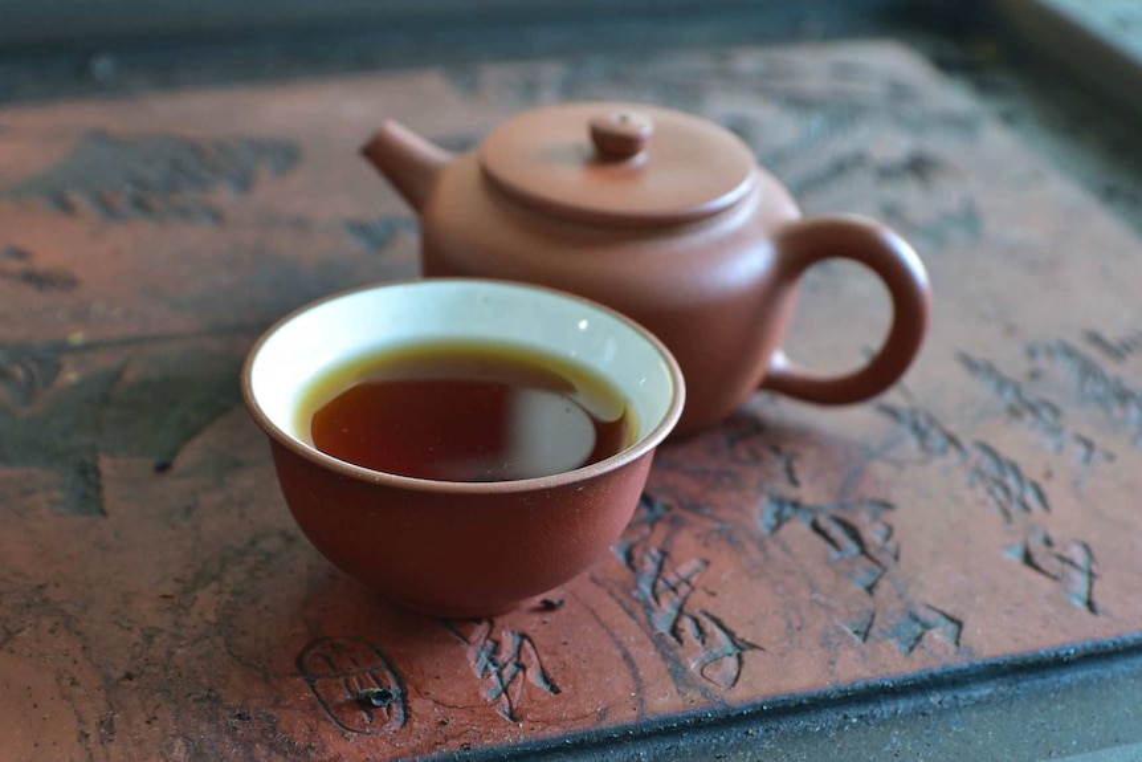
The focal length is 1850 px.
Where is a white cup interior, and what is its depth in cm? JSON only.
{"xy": [457, 322], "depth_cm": 35.6}
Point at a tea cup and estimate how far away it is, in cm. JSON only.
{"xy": [460, 517], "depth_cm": 30.2}
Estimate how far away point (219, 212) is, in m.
0.462
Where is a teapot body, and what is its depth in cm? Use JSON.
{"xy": [637, 273], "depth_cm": 36.4}
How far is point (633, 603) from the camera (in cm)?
34.1
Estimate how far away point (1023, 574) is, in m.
0.355
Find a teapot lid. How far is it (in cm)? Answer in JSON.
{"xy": [618, 163], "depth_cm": 37.8}
